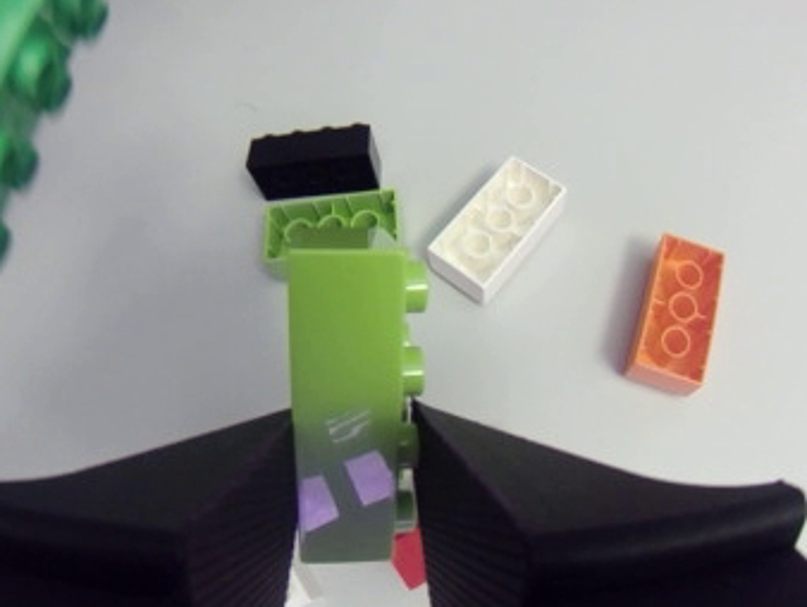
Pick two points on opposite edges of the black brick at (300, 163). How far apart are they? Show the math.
Physical size ≈ 6.5 cm
Edge pixels: (247, 170), (375, 155)
Size in the image = √((375 − 247)² + (170 − 155)²) = 129 px
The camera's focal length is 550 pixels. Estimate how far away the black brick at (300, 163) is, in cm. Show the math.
Depth = focal length × physical size / size in the image = 550 × 6.5 / 129 = 27.7 cm
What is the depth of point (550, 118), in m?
0.278
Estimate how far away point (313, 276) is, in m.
0.103
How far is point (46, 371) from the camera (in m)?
0.274
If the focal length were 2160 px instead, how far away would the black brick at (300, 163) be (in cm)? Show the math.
Depth = focal length × physical size / size in the image = 2160 × 6.5 / 129 = 108.8 cm
